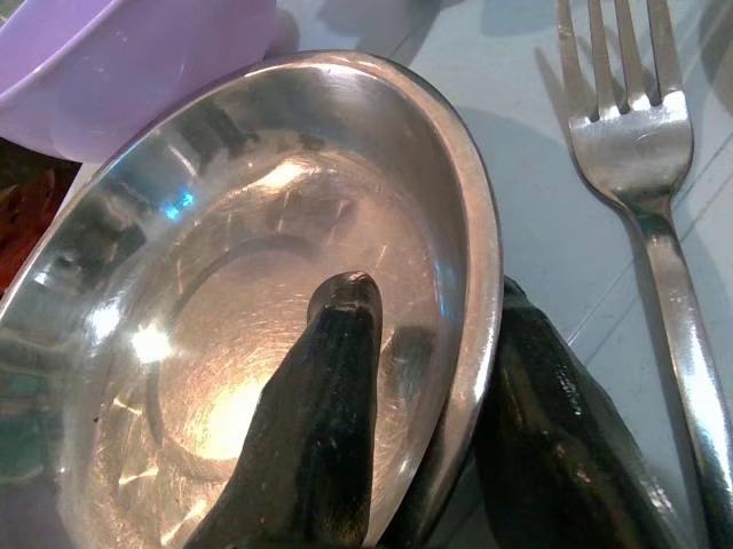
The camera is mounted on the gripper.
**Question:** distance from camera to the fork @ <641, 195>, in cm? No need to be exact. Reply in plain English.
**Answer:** In camera coordinates, the fork @ <641, 195> has a depth of 11 cm.

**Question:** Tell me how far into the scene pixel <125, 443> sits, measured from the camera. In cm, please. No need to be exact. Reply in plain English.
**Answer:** Pixel <125, 443> has a depth from the camera of 15 cm.

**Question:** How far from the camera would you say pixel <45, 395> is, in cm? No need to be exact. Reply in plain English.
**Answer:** Relative to the camera, pixel <45, 395> sits at a depth of 16 cm.

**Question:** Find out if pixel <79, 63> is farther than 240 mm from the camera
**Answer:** No

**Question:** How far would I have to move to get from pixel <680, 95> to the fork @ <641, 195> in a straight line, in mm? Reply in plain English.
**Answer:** The real-world distance between pixel <680, 95> and the fork @ <641, 195> is approximately 28 mm.

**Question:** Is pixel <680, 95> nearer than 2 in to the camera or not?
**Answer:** No

